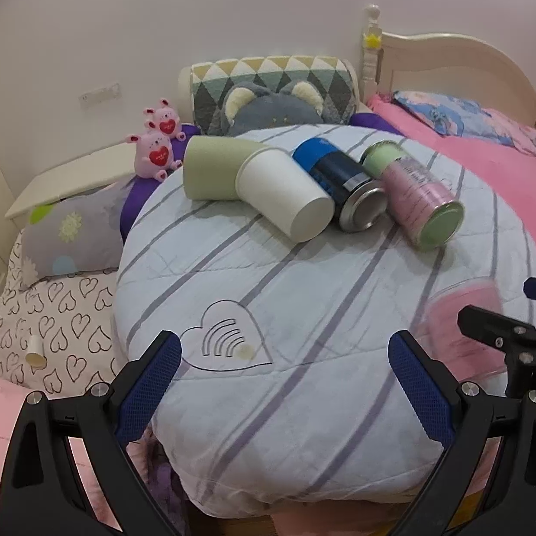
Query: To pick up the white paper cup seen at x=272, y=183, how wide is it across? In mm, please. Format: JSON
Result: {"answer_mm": 58}
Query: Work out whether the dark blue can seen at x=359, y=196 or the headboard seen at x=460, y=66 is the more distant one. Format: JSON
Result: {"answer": "headboard"}
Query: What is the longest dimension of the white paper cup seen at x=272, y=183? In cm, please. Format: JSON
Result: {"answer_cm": 10.4}
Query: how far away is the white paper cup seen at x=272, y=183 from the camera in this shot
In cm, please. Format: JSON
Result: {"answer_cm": 24.0}
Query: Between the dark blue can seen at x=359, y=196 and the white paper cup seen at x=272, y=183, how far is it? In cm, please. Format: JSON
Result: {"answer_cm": 8.1}
